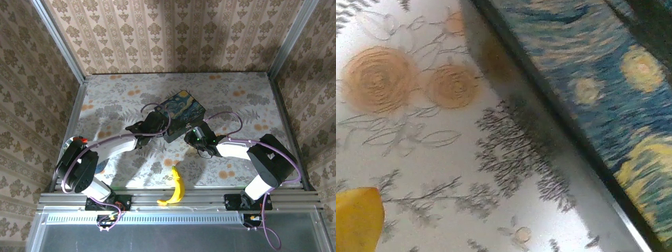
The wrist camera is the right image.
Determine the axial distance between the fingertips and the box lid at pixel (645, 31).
I'd say 3.4 centimeters.
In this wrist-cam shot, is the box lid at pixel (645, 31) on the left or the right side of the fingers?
Right.
